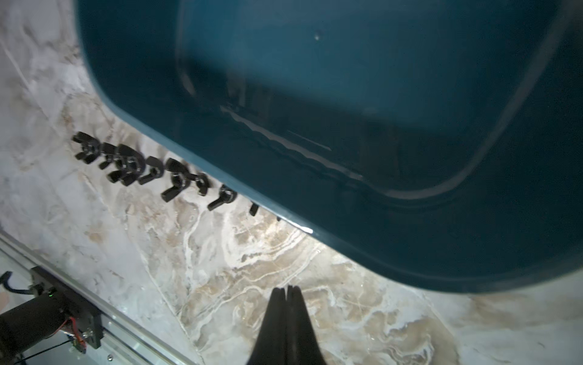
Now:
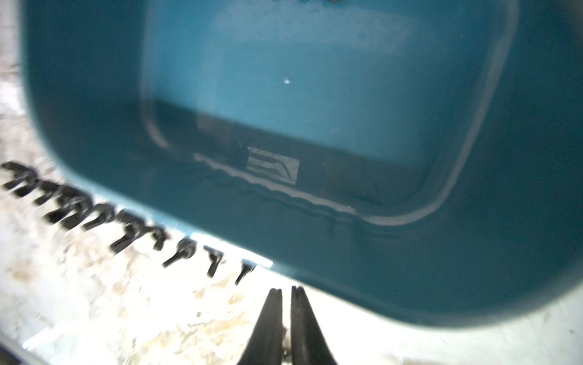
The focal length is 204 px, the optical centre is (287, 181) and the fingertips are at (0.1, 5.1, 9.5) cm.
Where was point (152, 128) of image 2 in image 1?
[184, 79]
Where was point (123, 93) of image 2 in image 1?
[160, 48]
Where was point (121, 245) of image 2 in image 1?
[170, 194]
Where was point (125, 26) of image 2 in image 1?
out of view
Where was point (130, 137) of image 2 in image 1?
[164, 85]
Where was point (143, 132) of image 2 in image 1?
[176, 81]
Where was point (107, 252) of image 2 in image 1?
[160, 207]
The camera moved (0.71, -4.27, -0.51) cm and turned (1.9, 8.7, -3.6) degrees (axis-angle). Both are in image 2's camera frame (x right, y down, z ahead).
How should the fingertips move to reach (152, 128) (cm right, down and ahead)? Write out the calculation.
Match in image 1: (184, 79)
Lens distortion: small
Corrected for the turn = (184, 79) rotated by (-1.9, -8.7, 3.6) degrees = (151, 71)
Parallax in y = 71 − 128 = -57 px
Pixels from centre = 71 − 181 = -110 px
Depth = (focal length × move down − pixels from centre × move ahead) / parallax = (204 × (-4.27) − (-110) × (-0.51)) / (-57) = (-871.08 − 56.1) / (-57) = -927.18 / (-57) = 16.3 cm
Right of the camera ≈ -10.7 cm
Down from the camera ≈ -3.9 cm
From the fingertips = (right, down, depth) − fingertips = (-10.7, -3.9, 16.3) − (0.1, 5.1, 9.5) = (-10.8, -9.0, 6.8) cm
If I closed now, would that point be between the fingertips? no
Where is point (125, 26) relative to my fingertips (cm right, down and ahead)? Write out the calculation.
Match in image 1: out of view, so can't triangulate
Depth ≈ 13.3 cm
Right of the camera ≈ -10.5 cm
Down from the camera ≈ -9.4 cm
From the fingertips = (right, down, depth) − fingertips = (-10.5, -9.4, 13.3) − (0.1, 5.1, 9.5) = (-10.6, -14.5, 3.8) cm
If I closed now, would that point be between the fingertips? no
